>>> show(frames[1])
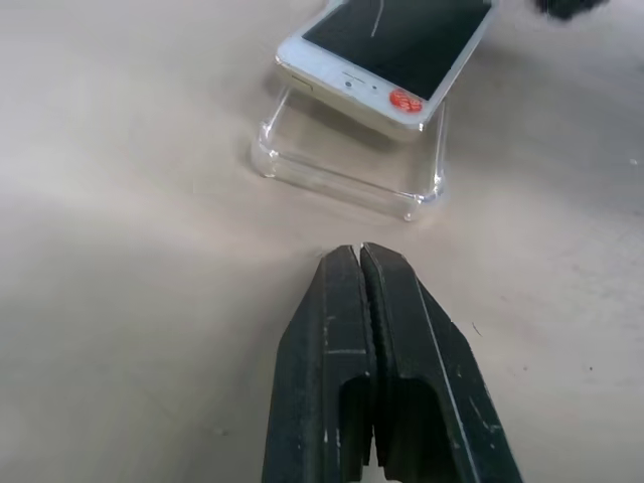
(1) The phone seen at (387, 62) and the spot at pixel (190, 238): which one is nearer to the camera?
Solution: the spot at pixel (190, 238)
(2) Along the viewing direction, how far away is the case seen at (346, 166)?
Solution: 0.122 m
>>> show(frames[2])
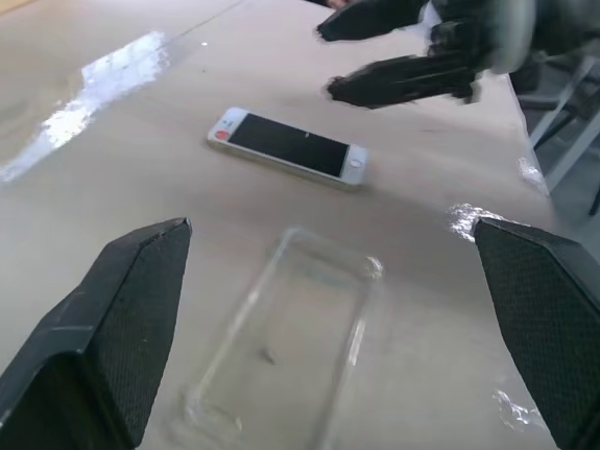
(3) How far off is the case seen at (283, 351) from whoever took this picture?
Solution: 0.198 m
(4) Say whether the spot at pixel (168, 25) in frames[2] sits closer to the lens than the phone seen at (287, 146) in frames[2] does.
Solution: nope
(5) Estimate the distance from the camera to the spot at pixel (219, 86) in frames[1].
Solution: 0.129 m
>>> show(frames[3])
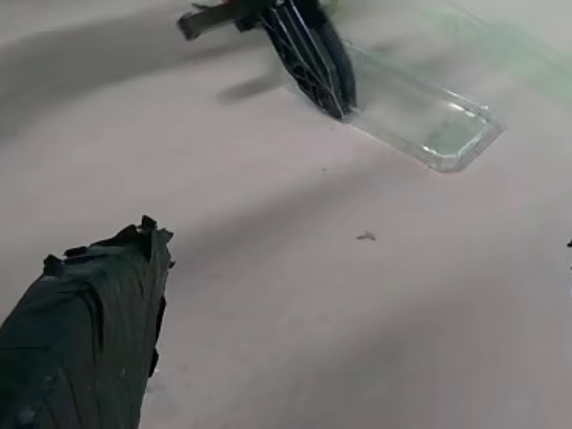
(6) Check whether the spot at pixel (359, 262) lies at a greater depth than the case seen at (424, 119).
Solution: nope
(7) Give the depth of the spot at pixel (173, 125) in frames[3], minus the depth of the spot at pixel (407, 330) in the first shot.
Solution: 0.258 m
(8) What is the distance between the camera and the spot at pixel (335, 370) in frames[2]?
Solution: 0.196 m
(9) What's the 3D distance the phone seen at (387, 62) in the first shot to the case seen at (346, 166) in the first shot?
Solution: 0.037 m
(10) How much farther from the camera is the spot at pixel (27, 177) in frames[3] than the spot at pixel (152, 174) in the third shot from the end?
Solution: 0.186 m
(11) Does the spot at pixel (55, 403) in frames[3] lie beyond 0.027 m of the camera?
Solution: yep
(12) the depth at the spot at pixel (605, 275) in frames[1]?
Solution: 0.124 m
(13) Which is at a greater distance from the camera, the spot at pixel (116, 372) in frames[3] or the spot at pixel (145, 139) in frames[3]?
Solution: the spot at pixel (145, 139) in frames[3]
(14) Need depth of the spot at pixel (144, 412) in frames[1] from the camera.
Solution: 0.082 m
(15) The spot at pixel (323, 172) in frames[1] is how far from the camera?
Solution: 0.119 m
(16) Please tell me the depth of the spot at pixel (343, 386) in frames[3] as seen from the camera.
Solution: 0.224 m
